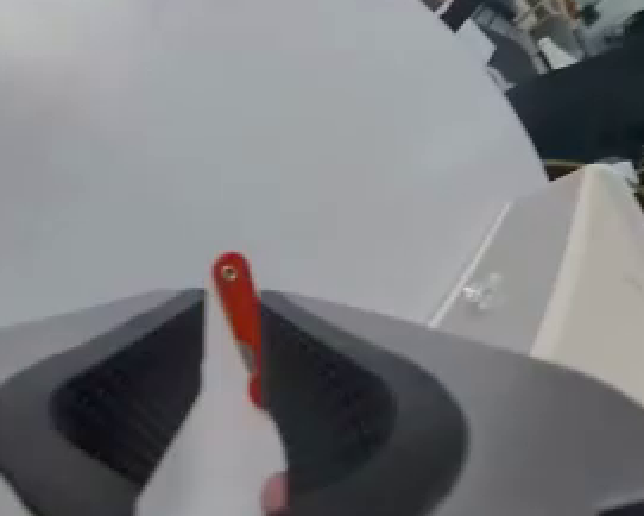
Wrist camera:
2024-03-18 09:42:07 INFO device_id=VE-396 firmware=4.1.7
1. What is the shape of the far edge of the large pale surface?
Curved, like an arc
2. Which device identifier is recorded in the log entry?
The recorded device identifier is VE-396.
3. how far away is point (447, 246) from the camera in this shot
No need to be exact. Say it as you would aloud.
Twenty-two centimetres.
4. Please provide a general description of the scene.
A gripper with dark grey and white parts is seen from above, with a slim red object at its tip. Beyond it lies a large, smooth, pale surface with a curved edge, and a white container-like object stands to the right. A cluttered background is partly visible in the upper right corner.
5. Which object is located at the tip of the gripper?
A slim red object
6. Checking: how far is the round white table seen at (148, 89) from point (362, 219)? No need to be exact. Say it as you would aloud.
Twelve centimetres.
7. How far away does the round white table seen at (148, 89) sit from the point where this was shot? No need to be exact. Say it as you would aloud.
Fourteen centimetres.
